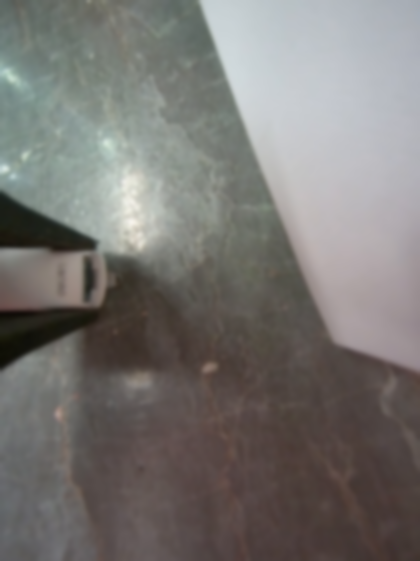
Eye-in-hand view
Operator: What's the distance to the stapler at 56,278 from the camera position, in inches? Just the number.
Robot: 3.1
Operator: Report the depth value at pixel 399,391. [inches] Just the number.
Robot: 2.9
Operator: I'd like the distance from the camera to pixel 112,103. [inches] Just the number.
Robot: 4.6
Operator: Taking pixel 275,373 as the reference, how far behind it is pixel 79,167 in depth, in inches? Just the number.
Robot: 1.3
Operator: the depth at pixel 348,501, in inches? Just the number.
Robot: 2.9
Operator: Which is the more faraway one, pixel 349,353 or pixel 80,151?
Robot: pixel 80,151
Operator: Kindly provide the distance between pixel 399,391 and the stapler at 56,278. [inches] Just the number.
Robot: 4.3
